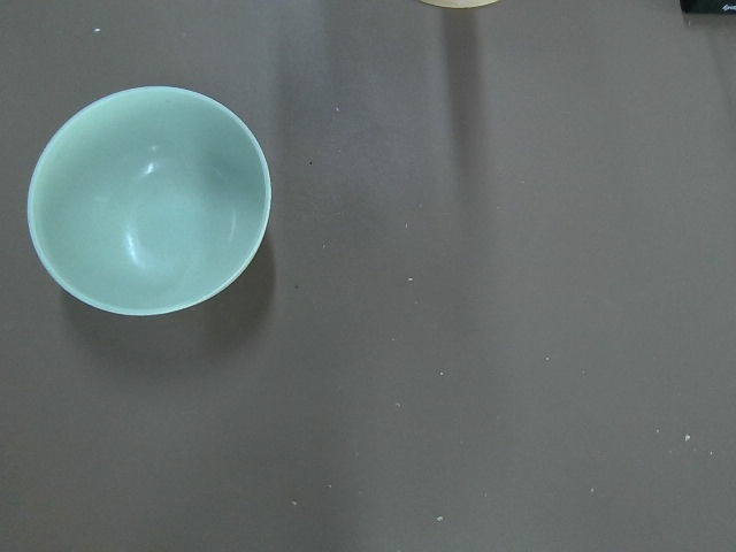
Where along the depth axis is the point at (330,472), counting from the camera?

~33 cm

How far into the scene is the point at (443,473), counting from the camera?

~33 cm

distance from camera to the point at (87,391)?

~33 cm

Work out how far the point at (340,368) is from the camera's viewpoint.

~34 cm

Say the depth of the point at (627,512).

~33 cm

